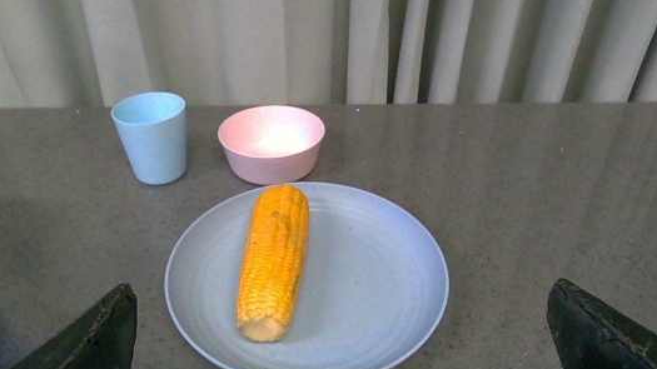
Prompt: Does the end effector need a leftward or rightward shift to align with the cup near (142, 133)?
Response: left

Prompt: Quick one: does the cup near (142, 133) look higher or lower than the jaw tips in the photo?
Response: higher

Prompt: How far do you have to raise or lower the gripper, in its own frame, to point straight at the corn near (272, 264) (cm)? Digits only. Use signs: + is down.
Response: 17.1

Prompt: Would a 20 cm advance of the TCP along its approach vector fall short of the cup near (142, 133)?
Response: yep

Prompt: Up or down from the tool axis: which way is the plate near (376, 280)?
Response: down

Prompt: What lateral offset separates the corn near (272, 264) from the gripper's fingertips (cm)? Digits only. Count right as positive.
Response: -2.9

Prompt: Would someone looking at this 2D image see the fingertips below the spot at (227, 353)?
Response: nope

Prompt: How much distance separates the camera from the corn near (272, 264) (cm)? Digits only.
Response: 37.6

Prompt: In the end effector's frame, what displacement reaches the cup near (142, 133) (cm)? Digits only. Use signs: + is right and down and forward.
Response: (-16.9, 13.9, 38.5)

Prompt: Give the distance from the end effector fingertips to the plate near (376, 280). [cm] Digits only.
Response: 32.7

